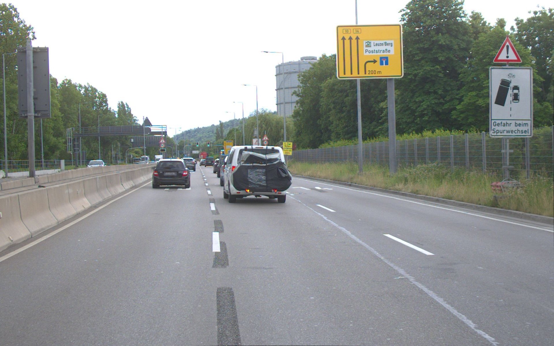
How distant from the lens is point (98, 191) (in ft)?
96.5

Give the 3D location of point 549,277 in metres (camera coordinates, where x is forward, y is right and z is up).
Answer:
(12.43, 3.45, -1.35)

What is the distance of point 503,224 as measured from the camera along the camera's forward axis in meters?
21.8

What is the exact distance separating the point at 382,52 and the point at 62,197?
26.4 m

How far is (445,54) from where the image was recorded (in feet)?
239

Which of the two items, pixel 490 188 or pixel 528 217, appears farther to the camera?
pixel 490 188

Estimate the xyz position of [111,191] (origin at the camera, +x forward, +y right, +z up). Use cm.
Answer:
(3303, -546, -75)

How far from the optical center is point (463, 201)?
29442mm

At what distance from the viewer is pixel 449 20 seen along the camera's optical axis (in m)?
73.7

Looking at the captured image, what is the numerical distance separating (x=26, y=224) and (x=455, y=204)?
52.6ft

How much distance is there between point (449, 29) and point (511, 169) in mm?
44790

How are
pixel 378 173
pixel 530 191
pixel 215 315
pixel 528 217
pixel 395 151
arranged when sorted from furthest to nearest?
1. pixel 395 151
2. pixel 378 173
3. pixel 530 191
4. pixel 528 217
5. pixel 215 315

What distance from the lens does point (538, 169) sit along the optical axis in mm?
28795

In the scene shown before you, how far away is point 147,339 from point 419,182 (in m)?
30.7

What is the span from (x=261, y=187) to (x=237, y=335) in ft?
69.7

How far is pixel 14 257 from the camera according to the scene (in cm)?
1473

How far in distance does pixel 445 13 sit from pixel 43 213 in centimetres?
5847

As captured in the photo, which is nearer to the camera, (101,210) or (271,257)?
(271,257)

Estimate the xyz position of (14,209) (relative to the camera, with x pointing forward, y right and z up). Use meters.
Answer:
(16.86, -4.44, -0.67)

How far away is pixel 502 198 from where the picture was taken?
26.3m

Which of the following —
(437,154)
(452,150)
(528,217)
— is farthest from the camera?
(437,154)

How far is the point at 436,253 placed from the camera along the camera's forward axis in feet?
51.1

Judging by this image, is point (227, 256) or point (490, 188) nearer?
point (227, 256)
